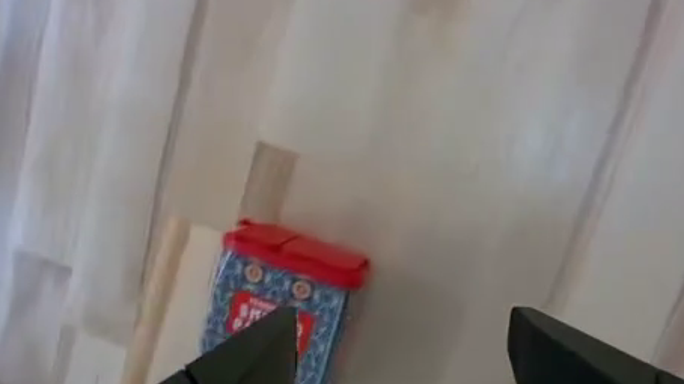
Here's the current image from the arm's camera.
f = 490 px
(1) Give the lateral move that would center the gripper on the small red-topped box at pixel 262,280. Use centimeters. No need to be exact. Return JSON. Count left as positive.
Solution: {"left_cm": 5}
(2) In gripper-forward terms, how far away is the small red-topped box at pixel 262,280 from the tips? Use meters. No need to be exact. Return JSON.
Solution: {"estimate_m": 0.10}
